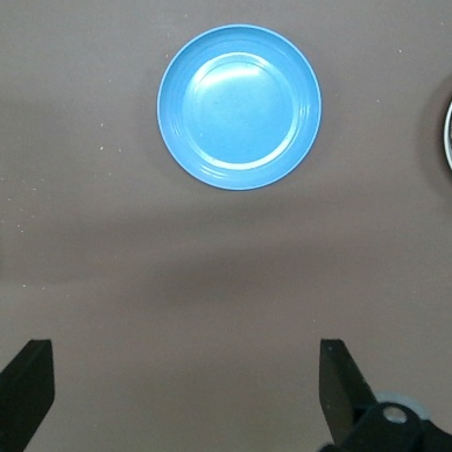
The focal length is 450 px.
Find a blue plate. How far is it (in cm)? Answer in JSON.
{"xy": [240, 101], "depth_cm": 56.3}
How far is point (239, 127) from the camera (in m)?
0.568
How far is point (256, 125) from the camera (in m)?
0.568
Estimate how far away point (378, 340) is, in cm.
62.0
